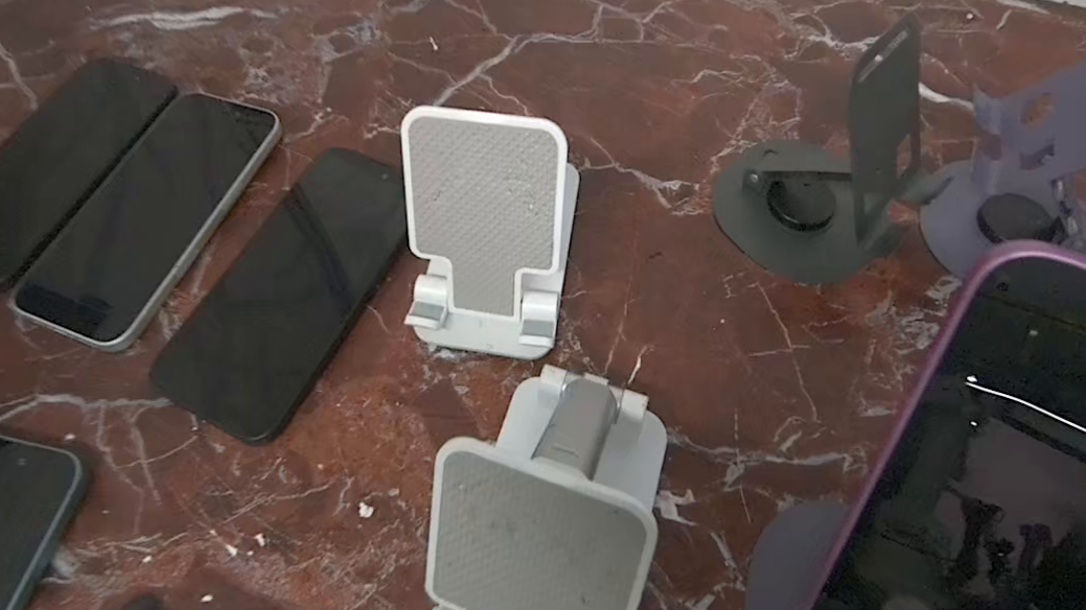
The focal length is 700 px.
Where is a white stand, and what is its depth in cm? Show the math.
Location: (544, 530)
Edge pixels: (429, 540), (643, 589)
Size in pixels = sqrt((643 - 429)**2 + (589 - 540)**2) = 220 px
Real size ~ 6.6 cm
Distance = focal length * real size / size in pixels = 700 * 6.6 / 220 = 21.0 cm
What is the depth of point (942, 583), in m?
0.174
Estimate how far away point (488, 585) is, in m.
0.217
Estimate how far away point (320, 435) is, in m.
0.304
